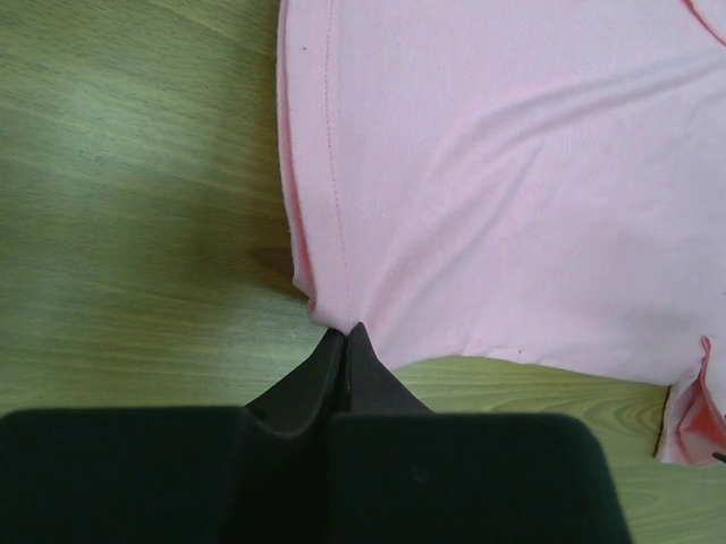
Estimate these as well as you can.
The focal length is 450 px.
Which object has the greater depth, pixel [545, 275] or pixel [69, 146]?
pixel [545, 275]
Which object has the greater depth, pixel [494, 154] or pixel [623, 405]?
pixel [623, 405]
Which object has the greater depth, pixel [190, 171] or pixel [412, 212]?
pixel [412, 212]
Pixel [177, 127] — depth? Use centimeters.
about 17.0 centimeters
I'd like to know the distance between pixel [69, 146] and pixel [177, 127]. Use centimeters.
about 3.7 centimeters
